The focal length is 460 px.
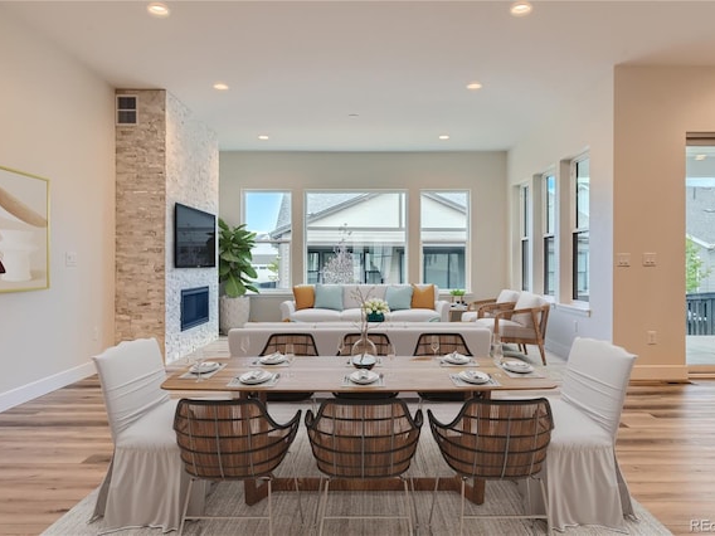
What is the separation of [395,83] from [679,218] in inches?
133

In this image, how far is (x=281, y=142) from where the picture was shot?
8.08 meters

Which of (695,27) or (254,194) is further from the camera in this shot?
(254,194)

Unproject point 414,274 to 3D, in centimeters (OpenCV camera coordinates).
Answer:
(110, 13, 884)

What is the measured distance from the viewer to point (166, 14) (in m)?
3.82

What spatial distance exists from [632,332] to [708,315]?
1.00 m

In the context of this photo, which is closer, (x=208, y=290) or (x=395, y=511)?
(x=395, y=511)

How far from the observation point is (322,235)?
8.96 m

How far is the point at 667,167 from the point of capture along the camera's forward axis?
4.81 m

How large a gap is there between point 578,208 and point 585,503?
471 centimetres

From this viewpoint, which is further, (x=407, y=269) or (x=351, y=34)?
(x=407, y=269)

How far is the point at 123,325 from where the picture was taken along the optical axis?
559 centimetres

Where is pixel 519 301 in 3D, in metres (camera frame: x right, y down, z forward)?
(2.24, 0.46, 6.38)

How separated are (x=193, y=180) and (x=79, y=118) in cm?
177

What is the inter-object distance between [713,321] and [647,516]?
3.73 m

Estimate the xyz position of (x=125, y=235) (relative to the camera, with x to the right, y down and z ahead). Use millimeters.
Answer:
(-2771, -384, 5622)

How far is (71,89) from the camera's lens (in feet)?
15.8

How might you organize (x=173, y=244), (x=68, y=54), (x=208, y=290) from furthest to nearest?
(x=208, y=290) → (x=173, y=244) → (x=68, y=54)

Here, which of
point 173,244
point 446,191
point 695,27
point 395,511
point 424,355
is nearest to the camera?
point 395,511

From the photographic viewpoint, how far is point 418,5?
3.65m

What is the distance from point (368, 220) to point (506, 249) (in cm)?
268

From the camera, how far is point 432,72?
495 cm

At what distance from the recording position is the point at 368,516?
231 cm
